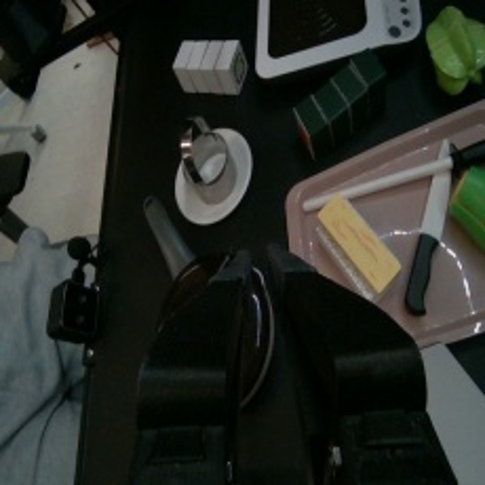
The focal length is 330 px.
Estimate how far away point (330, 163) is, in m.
0.35
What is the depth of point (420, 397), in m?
0.07
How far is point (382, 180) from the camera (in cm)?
31.0
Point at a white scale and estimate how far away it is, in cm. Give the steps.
Pixel: (336, 9)
Endpoints: (258, 17), (420, 17)
Span in pixels = 420 − 258 = 162 px
True span ≈ 18.9 cm
Distance = focal length × true span / span in pixels = 330 × 18.9 / 162 = 38.5 cm
